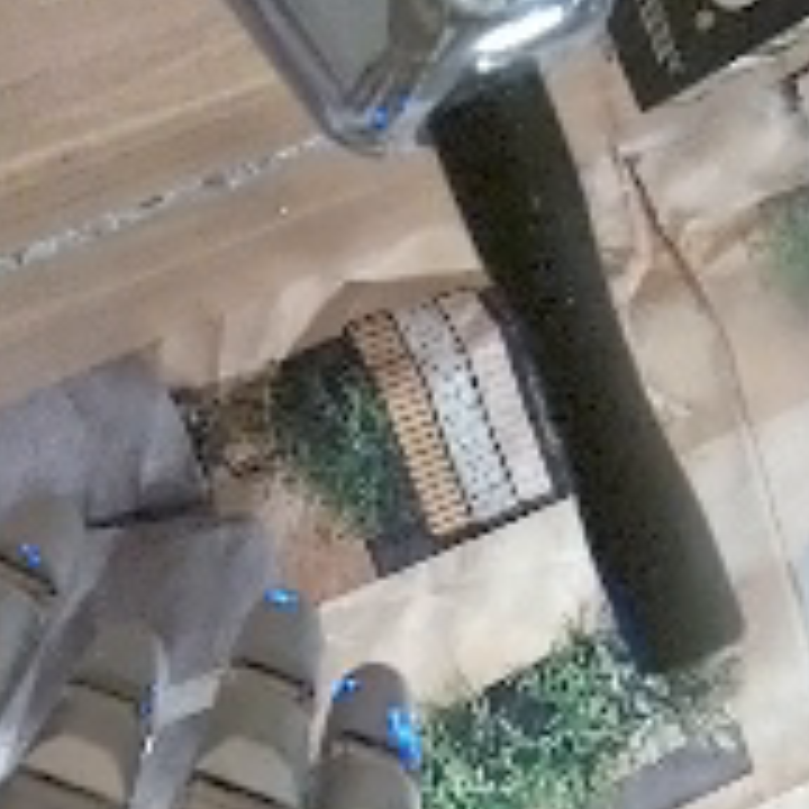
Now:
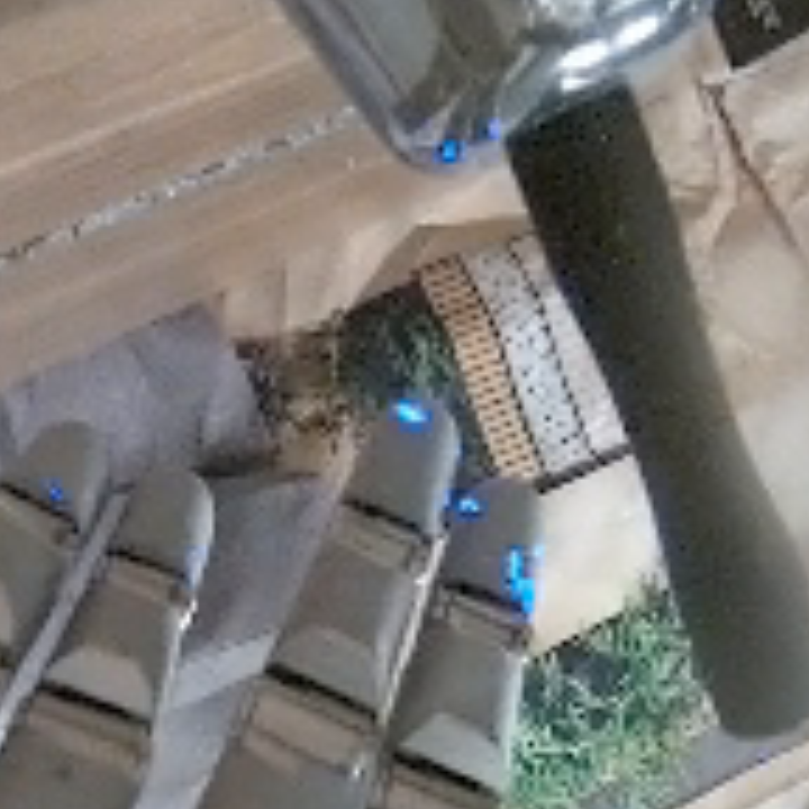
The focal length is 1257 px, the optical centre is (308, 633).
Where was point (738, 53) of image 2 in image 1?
[644, 94]
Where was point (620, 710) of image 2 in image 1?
[550, 751]
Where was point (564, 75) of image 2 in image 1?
[481, 57]
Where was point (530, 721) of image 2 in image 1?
[463, 761]
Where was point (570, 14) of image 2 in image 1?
[484, 0]
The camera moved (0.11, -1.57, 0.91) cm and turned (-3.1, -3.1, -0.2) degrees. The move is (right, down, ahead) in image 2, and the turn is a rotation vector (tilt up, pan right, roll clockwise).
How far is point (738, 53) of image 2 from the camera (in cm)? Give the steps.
Match in image 1: (644, 94)
Lens distortion: small, but non-square pixels can throw off triangulation
Estimated depth ≈ 29.4 cm
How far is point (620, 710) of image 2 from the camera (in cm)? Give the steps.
Match in image 1: (550, 751)
Lens distortion: small, but non-square pixels can throw off triangulation
Estimated depth ≈ 69.5 cm
